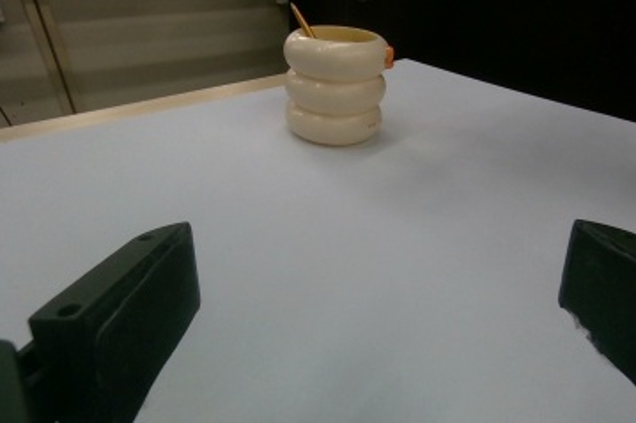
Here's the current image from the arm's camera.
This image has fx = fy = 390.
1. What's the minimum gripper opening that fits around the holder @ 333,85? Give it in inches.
3.8
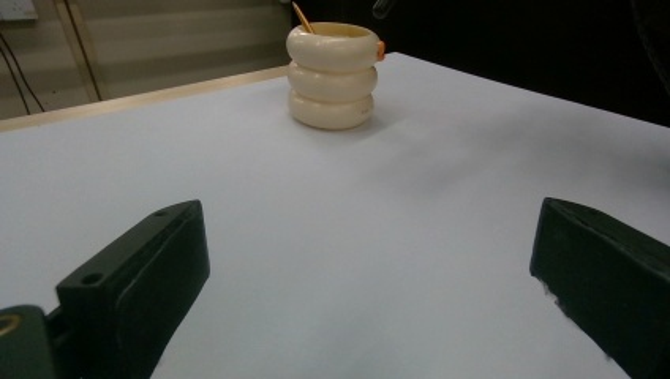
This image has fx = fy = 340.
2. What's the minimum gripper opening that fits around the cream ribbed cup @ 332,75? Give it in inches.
3.8
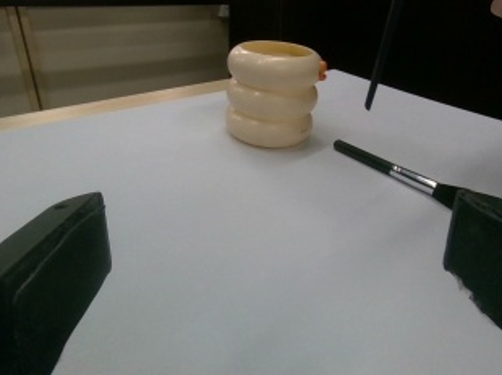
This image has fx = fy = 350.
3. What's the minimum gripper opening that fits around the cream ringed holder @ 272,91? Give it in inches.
3.8
